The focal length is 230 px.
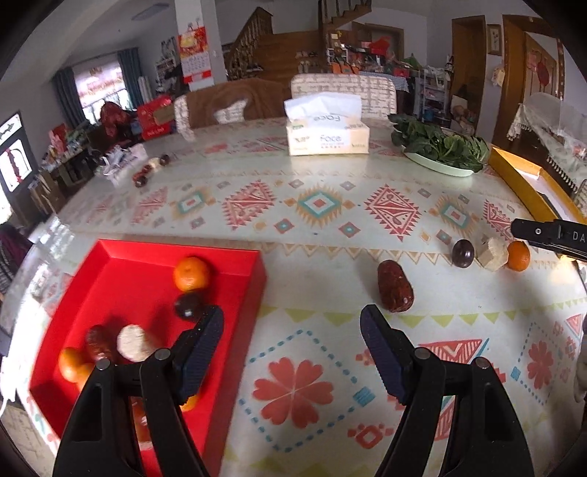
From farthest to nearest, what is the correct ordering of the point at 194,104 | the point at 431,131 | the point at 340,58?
the point at 340,58
the point at 194,104
the point at 431,131

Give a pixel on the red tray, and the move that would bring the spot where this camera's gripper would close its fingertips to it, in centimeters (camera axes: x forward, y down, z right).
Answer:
(121, 278), offset (7.7, 0.2, -20.1)

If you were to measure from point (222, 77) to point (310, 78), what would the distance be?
2070 mm

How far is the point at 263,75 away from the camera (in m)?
2.806

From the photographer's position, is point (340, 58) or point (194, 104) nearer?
point (194, 104)

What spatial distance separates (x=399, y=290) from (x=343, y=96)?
0.336 m

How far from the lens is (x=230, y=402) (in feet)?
0.390

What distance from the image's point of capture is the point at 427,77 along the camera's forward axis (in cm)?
234.0

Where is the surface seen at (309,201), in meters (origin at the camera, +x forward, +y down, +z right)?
(0.274, -0.056, 0.021)

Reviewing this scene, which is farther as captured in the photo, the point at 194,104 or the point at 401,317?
the point at 194,104

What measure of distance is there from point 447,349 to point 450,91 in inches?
163.66

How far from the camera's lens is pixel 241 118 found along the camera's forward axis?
2.474ft

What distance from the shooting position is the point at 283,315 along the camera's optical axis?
17.4 cm

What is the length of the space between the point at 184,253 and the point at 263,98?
0.774 m

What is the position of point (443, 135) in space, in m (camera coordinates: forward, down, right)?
(0.300, -0.200, 0.269)

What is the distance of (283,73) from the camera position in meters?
2.747

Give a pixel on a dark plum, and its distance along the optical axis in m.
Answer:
(188, 306), 0.158 m

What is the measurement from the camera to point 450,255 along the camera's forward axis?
0.643 ft

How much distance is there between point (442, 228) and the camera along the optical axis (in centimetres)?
22.4
